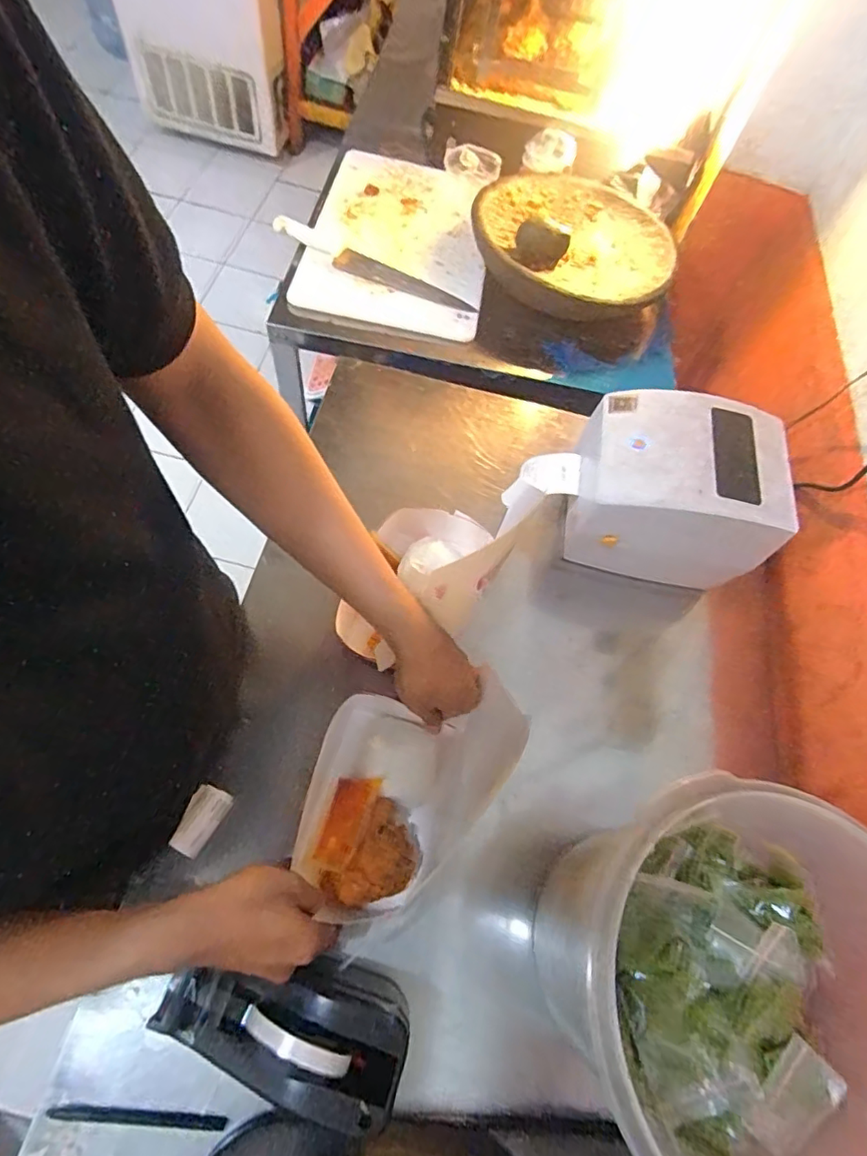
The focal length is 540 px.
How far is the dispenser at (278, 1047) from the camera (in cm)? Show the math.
Edges: (170, 983), (404, 1068)
Physical size ≈ 19.6 cm
Apparent size = sqrt((404 - 170)^2 + (1068 - 983)^2) = 249 px
Distance from the camera = focal length * physical size / apparent size = 540 * 19.6 / 249 = 42.5 cm
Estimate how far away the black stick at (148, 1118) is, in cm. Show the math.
Edges: (46, 1111), (227, 1123)
Physical size ≈ 14.4 cm
Apparent size = sqrt((227 - 46)^2 + (1123 - 1111)^2) = 181 px
Distance from the camera = focal length * physical size / apparent size = 540 * 14.4 / 181 = 43.0 cm
